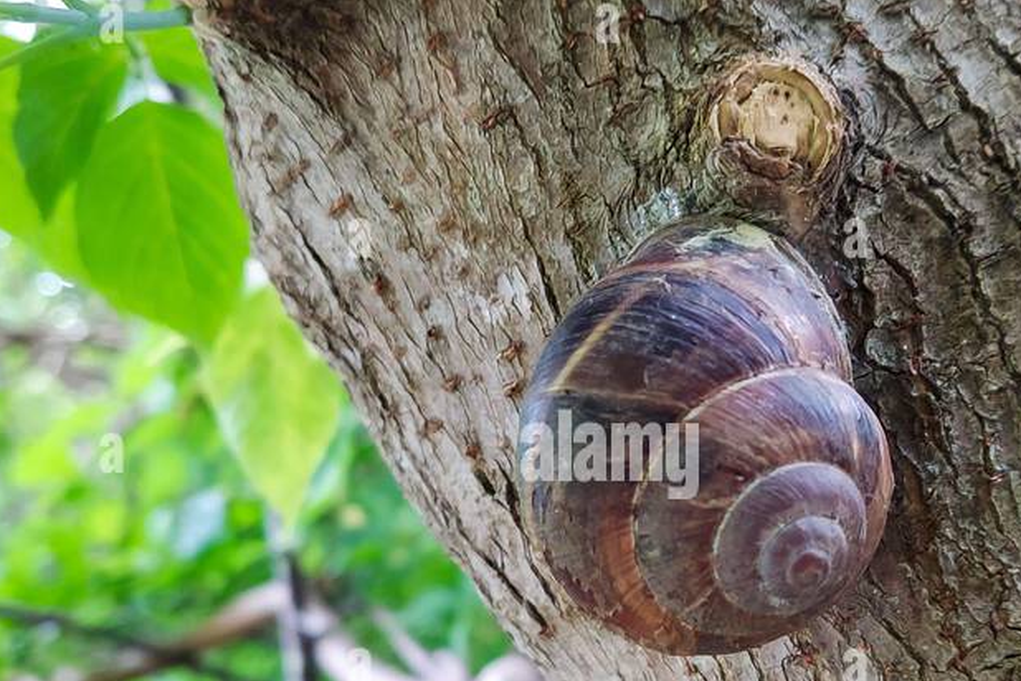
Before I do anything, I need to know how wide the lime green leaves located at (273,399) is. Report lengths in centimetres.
1.7cm
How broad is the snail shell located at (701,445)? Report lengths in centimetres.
3.6cm
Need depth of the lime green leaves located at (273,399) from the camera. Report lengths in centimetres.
26.0cm
